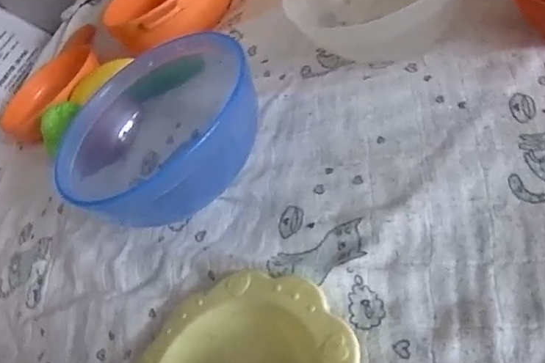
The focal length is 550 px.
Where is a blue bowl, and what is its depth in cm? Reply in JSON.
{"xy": [159, 133], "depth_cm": 28.7}
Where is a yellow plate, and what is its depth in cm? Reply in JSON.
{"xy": [235, 353], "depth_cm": 17.4}
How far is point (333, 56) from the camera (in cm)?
26.6
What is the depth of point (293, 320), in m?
0.172
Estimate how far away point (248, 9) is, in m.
0.331
